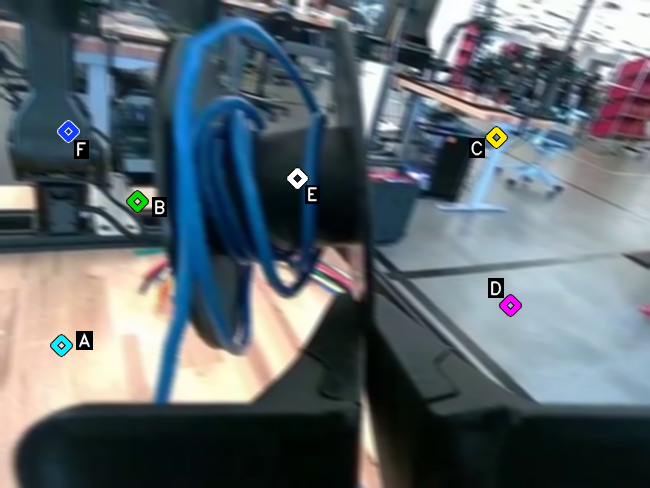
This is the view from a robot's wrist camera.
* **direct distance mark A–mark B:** 30 centimetres
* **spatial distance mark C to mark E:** 347 centimetres
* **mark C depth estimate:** 323 centimetres
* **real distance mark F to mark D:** 227 centimetres
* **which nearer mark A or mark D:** mark A
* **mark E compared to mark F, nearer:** mark E
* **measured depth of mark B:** 65 centimetres
